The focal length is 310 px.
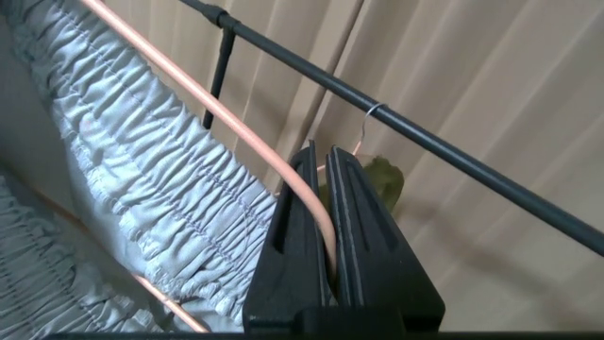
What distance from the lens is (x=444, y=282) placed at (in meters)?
0.707

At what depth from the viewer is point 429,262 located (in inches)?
27.70
